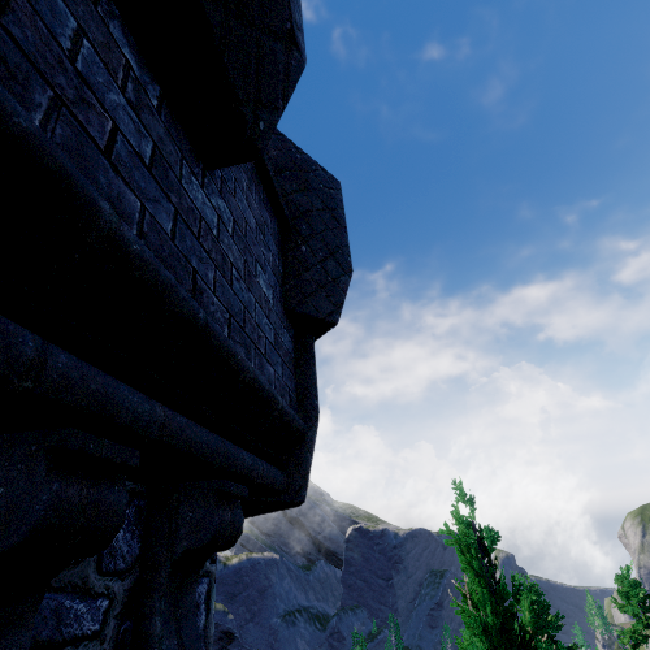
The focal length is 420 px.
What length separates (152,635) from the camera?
167 centimetres

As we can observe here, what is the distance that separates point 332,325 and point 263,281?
91 cm

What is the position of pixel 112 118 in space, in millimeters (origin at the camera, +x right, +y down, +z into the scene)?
(-642, -620, 1250)

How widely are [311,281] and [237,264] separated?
1.30 m

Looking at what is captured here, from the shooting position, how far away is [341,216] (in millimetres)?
4123

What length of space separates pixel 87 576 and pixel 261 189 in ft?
8.24

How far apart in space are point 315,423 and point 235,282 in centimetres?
146

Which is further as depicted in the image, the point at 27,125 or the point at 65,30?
the point at 65,30

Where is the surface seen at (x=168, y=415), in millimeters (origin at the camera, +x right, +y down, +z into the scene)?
(-549, 316, 1439)

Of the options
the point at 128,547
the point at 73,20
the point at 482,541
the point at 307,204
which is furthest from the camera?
the point at 482,541

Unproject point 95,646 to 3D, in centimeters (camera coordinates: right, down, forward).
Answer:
(-84, 117, 149)

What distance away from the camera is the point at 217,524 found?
6.01ft

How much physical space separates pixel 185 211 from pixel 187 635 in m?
1.85

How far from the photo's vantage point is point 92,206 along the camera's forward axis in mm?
995

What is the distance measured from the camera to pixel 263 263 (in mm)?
2778

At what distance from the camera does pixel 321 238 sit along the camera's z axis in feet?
12.5

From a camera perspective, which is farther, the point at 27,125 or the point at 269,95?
the point at 269,95

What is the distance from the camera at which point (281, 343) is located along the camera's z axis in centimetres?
294

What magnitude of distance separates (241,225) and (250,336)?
66 centimetres

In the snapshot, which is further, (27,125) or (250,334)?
(250,334)

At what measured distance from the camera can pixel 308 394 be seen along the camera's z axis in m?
3.25

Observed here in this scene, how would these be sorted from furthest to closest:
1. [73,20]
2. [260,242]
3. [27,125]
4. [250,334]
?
[260,242]
[250,334]
[73,20]
[27,125]

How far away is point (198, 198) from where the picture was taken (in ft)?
5.99
